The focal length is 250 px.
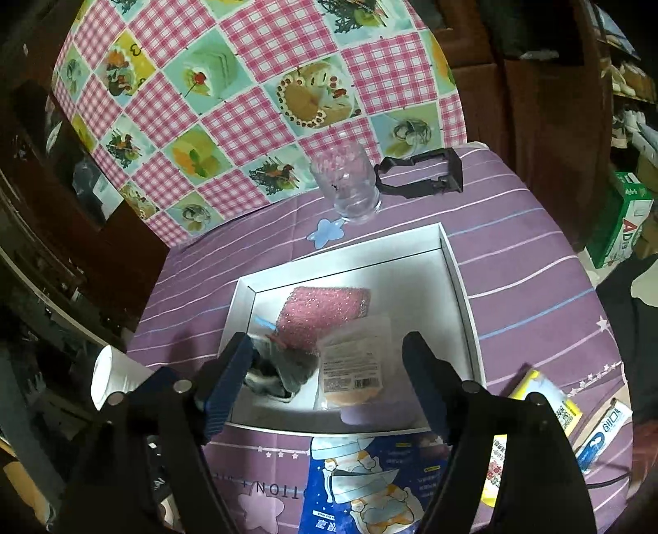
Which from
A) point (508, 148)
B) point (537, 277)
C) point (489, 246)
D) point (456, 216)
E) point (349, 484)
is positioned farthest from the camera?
point (508, 148)

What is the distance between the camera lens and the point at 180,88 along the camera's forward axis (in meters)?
0.270

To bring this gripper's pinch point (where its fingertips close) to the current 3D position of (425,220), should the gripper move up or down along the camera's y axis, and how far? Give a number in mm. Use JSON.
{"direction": "up", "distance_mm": 101}

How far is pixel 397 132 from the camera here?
371 mm

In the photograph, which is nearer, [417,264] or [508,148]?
[417,264]

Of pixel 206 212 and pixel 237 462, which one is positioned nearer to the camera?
pixel 237 462

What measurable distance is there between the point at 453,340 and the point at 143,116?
0.567m

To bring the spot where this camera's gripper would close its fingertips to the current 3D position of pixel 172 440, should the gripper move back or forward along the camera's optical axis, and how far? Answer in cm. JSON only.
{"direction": "back", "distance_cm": 8.2}

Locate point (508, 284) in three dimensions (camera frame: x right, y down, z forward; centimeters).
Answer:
(18.1, 1.4, 20.4)

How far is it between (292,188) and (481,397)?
1.595ft

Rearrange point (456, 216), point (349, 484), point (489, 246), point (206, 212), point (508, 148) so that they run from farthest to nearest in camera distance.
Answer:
1. point (206, 212)
2. point (508, 148)
3. point (456, 216)
4. point (489, 246)
5. point (349, 484)

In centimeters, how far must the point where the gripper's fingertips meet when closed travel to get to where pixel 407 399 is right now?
10.1

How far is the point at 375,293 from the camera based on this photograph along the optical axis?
271mm

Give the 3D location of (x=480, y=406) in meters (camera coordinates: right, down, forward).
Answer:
(0.048, 0.043, 0.060)

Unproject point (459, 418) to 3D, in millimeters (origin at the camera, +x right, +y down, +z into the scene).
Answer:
(42, 47, 61)

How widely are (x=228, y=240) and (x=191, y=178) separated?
158 mm

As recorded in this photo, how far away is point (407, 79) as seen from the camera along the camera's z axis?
0.281 meters

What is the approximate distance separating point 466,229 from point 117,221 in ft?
2.813

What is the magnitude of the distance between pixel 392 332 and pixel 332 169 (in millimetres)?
206

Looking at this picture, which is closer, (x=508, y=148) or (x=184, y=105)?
(x=184, y=105)

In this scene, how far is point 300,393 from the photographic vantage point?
233mm

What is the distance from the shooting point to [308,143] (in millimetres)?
392

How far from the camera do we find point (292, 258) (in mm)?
377

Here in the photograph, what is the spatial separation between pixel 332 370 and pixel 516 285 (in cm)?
19.7

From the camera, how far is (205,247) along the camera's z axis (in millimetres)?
547

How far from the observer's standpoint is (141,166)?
0.396m

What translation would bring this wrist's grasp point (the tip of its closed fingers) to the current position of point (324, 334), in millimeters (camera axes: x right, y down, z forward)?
(-2, 25, 110)
